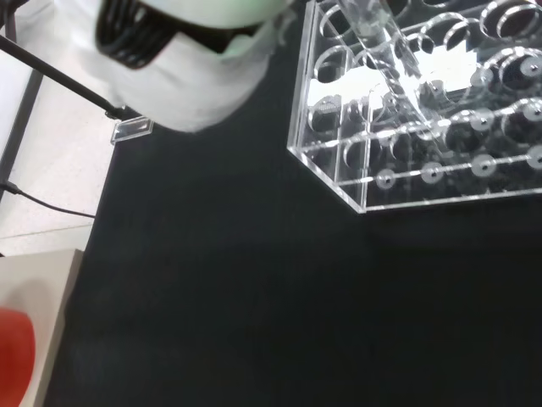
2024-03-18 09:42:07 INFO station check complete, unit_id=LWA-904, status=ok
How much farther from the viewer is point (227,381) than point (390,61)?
Just about 6.8 cm.

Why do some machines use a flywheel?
A flywheel stores rotational energy and helps keep the machine's speed steady.

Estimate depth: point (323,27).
25.7 cm from the camera.

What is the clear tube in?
A clear plastic rack.

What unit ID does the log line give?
LWA-904

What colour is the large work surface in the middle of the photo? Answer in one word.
Black

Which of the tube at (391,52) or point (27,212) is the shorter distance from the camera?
The closer one is the tube at (391,52).

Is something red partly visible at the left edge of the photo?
Yes, at the lower left.

